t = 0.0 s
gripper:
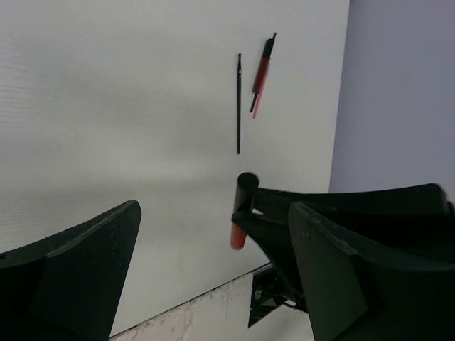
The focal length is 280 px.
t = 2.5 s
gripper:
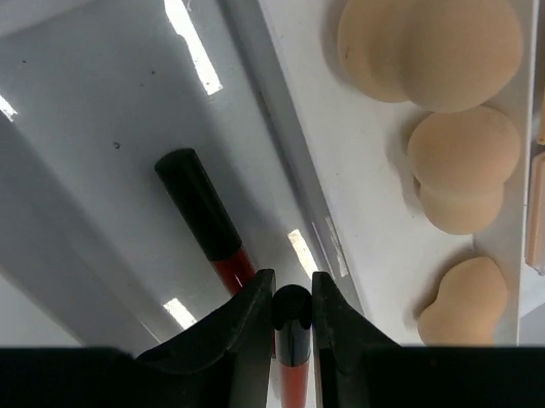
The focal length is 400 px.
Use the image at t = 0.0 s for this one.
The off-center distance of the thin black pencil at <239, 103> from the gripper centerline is 3 cm right.
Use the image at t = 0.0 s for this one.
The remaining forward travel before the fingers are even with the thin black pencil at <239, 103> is 30 cm.
